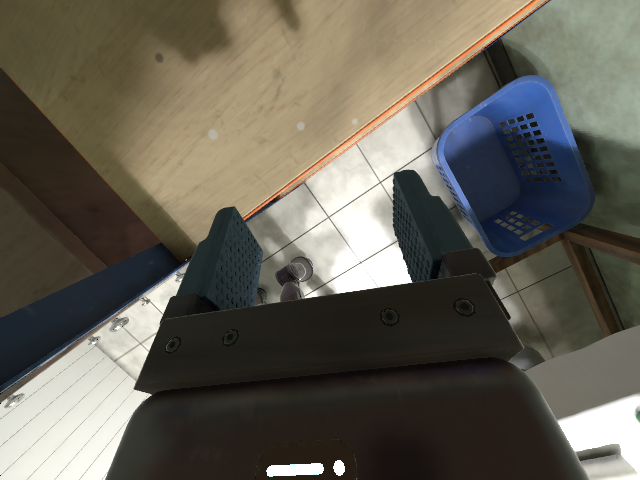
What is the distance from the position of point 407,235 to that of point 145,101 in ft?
0.91

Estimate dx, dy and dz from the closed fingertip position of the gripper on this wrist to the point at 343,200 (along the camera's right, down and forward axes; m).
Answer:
(0.117, -0.184, 1.063)

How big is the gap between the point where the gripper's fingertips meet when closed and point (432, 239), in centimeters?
6.4

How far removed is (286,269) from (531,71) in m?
1.15

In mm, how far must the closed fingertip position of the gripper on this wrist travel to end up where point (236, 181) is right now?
157

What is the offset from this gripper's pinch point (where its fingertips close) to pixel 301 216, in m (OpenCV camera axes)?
(-0.094, -0.108, 1.104)

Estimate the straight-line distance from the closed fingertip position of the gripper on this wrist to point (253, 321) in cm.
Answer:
7.4

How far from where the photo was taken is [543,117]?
83.3cm

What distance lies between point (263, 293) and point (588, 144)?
1.50 m

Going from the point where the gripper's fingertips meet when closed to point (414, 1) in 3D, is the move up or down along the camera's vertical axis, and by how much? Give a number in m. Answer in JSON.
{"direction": "up", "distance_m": 0.181}

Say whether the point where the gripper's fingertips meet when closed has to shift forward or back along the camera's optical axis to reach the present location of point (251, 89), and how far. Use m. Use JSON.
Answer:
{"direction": "forward", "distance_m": 0.093}

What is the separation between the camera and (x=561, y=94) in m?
0.81

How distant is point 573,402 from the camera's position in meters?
0.53

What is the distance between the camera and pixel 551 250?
1.20 m

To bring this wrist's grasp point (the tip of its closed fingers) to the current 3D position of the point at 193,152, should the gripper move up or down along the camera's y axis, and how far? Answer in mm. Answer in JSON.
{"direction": "up", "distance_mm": 77}

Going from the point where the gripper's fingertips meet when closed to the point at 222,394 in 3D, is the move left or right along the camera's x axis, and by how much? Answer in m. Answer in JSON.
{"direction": "left", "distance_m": 0.023}

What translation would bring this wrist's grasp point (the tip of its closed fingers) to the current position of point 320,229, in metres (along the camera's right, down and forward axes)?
(0.003, -0.042, 1.118)

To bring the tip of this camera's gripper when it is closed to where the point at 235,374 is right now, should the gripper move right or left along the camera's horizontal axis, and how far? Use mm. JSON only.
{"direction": "left", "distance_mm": 20}

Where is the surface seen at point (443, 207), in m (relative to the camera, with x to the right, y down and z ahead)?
(0.046, -0.012, 0.090)

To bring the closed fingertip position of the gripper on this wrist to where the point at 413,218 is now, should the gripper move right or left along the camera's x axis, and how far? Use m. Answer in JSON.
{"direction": "right", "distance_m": 0.036}
